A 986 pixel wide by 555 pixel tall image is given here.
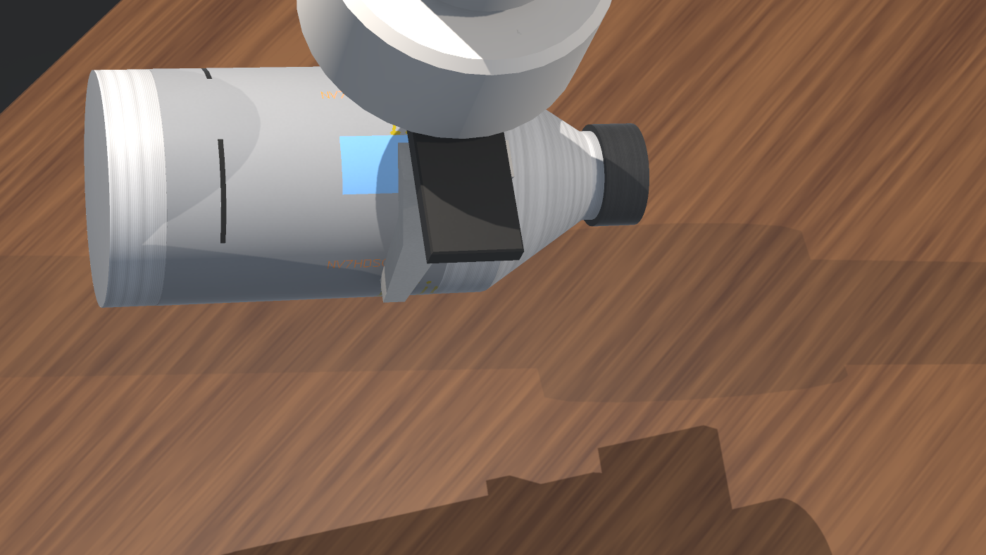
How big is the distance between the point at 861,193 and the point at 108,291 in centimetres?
37.8

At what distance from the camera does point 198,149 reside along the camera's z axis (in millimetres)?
593

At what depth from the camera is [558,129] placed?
0.638m

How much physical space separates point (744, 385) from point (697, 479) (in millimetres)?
43

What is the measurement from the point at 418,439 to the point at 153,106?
271mm

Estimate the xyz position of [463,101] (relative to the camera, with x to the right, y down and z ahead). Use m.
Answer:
(-0.007, -0.041, 0.525)

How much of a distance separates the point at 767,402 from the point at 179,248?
0.312 metres

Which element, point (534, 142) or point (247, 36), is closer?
point (534, 142)

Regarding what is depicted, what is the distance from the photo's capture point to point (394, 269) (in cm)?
59.7

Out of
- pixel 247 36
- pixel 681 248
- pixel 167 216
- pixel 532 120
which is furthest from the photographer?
pixel 247 36

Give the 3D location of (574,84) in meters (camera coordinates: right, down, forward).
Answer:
(0.033, -0.079, 0.913)

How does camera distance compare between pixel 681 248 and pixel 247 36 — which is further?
pixel 247 36

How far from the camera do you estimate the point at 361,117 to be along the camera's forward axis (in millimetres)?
608

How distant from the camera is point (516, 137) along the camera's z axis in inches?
24.42

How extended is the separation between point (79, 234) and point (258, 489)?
135mm

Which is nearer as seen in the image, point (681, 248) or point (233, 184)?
point (233, 184)

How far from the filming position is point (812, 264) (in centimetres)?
86.8

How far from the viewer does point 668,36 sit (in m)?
0.923

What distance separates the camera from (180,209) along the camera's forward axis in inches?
23.28

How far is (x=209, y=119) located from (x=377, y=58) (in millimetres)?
93

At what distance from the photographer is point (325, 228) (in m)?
0.604

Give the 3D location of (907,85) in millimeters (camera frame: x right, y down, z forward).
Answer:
(168, -78, 907)

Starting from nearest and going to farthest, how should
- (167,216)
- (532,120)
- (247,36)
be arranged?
(167,216)
(532,120)
(247,36)
